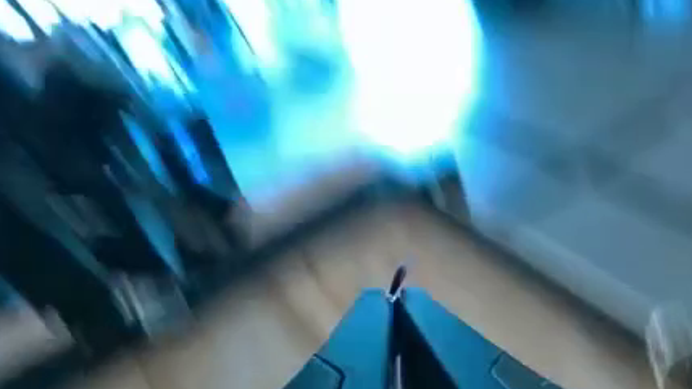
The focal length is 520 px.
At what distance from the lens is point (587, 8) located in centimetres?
313.2

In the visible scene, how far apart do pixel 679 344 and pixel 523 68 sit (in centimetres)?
261.9

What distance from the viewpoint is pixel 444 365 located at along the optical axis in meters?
0.07

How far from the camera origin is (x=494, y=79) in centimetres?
268.4

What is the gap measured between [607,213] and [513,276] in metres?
1.43

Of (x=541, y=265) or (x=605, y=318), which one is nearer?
(x=605, y=318)

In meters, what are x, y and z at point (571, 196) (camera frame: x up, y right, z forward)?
(-0.007, 0.801, 1.853)

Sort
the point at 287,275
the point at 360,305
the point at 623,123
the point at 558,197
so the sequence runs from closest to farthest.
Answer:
the point at 360,305, the point at 287,275, the point at 558,197, the point at 623,123

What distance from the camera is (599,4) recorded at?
3.16 meters

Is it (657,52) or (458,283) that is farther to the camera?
(657,52)

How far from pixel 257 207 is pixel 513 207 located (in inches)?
54.87

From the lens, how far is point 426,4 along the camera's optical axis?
3.77 m

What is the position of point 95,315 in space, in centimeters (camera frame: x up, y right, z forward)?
(-12.4, -25.5, 53.2)

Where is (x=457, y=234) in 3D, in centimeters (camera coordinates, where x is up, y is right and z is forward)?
(-4.4, 12.1, 56.8)

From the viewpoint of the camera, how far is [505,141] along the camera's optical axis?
2221 mm

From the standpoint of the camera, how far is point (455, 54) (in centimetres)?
303.5

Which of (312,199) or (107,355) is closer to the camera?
(107,355)

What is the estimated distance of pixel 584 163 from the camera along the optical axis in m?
1.98

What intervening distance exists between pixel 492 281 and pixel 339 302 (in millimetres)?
153

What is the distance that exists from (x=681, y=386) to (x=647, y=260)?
1.45m

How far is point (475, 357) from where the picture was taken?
0.238 feet

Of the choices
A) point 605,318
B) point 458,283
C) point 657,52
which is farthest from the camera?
point 657,52

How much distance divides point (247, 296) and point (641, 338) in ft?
1.23
